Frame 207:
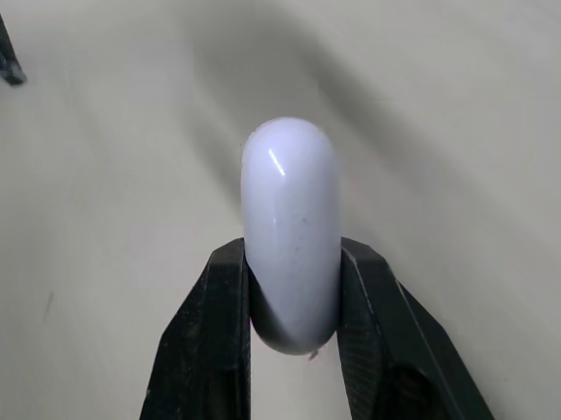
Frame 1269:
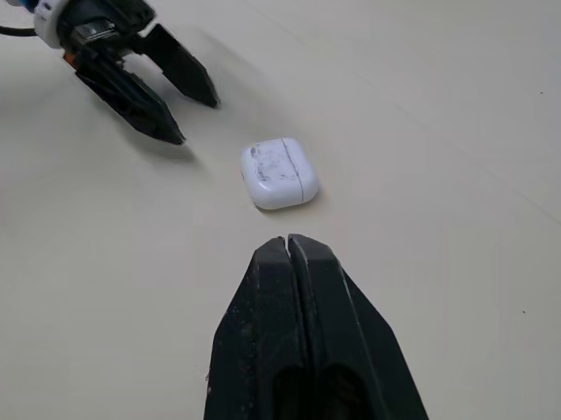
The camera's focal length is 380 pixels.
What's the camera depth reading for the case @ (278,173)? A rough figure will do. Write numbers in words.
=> twenty-four centimetres
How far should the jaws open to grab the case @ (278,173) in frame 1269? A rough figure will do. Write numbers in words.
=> four centimetres
